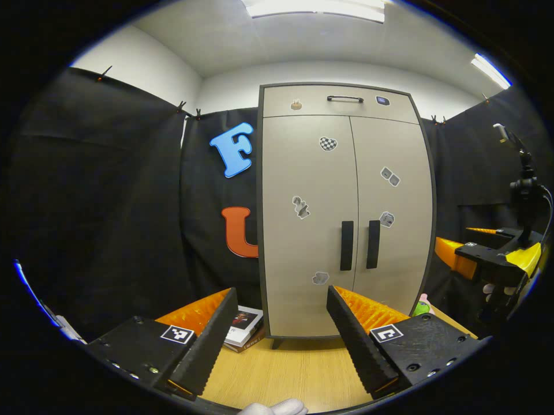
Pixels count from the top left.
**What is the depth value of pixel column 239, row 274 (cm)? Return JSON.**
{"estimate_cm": 112.1}

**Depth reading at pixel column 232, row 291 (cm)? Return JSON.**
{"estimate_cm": 14.2}

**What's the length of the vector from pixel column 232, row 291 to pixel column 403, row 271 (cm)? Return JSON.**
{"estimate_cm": 50.6}

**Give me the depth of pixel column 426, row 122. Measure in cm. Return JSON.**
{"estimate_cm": 79.1}

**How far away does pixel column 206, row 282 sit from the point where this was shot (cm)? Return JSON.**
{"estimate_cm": 113.9}

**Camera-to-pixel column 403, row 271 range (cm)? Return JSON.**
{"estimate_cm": 41.7}

